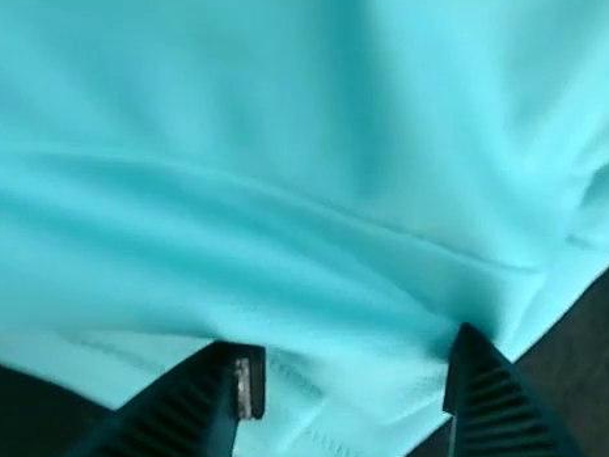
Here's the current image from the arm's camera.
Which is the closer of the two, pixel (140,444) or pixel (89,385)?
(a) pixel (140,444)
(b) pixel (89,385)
(a)
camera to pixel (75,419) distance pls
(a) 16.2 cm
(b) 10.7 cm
(a)
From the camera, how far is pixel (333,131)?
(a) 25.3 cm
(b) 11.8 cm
(b)
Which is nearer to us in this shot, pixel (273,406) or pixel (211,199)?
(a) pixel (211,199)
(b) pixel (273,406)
(a)
